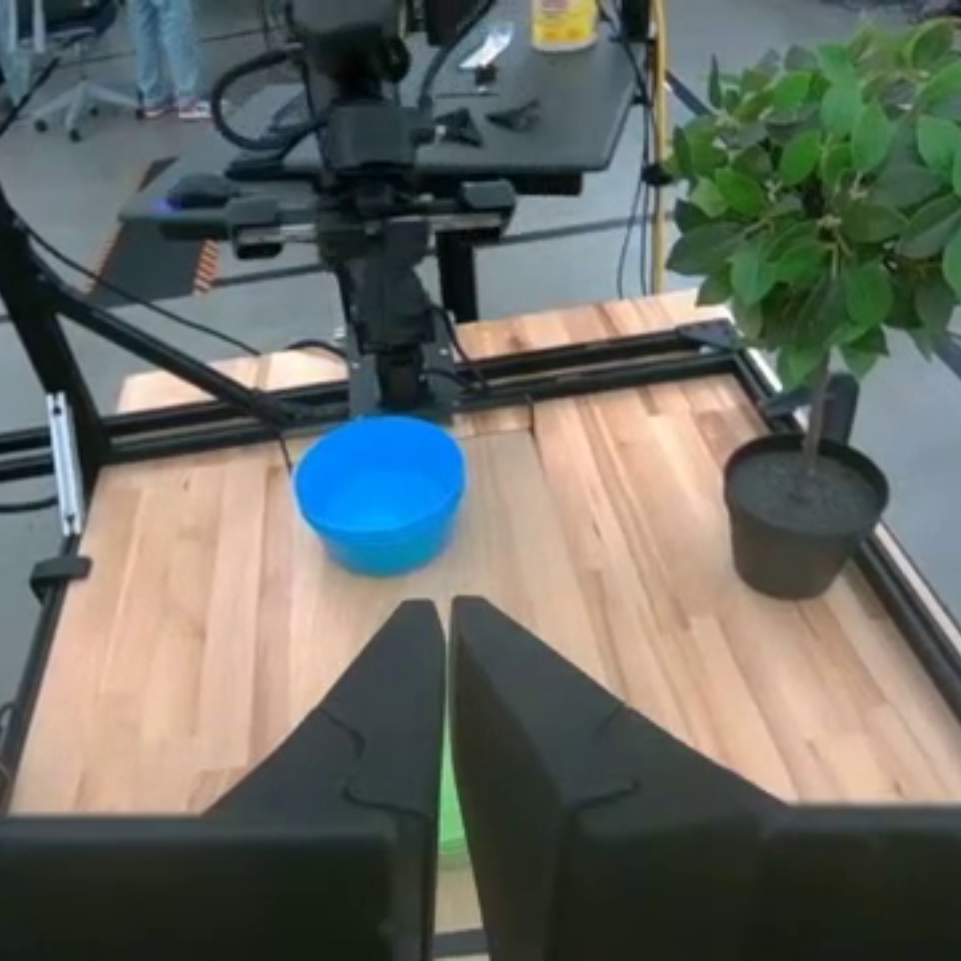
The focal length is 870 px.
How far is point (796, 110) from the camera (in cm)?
47.4
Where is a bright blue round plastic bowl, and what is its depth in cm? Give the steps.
Position in the image: (380, 479)
Edge pixels: (297, 496), (460, 496)
Size in pixels = 460 − 297 = 163 px
Physical size ≈ 11.5 cm
Distance = focal length × physical size / size in pixels = 870 × 11.5 / 163 = 61.4 cm
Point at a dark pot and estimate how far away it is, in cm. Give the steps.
Position in the image: (802, 516)
Edge pixels: (806, 465), (806, 599)
Size in pixels = 599 − 465 = 134 px
Physical size ≈ 10.9 cm
Distance = focal length × physical size / size in pixels = 870 × 10.9 / 134 = 70.8 cm
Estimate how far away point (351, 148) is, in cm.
52.4
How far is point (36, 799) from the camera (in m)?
0.686
